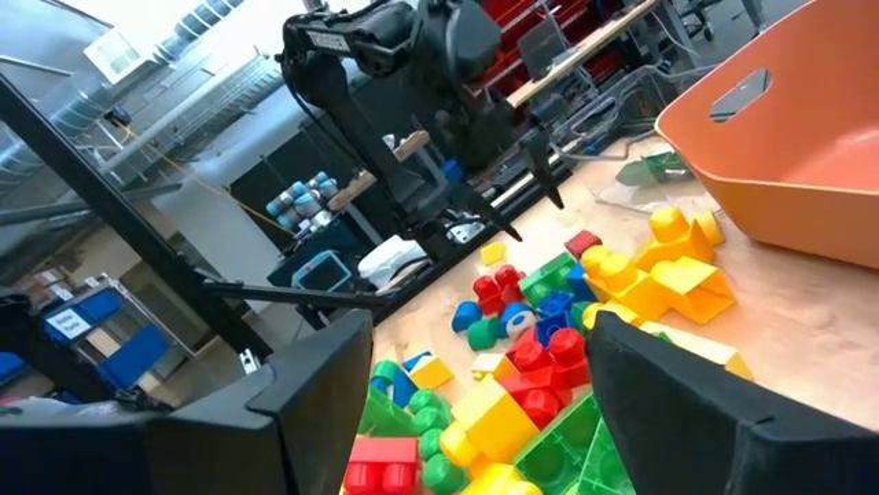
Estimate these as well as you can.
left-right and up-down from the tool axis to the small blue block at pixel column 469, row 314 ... 2.1cm right and 21.0cm down.
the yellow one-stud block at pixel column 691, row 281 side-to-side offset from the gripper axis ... 16.9cm right.
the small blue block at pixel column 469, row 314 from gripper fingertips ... 44.2cm.
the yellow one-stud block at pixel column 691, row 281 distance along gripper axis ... 19.5cm.
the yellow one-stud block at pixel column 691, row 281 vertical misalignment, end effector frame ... 7.7cm down.
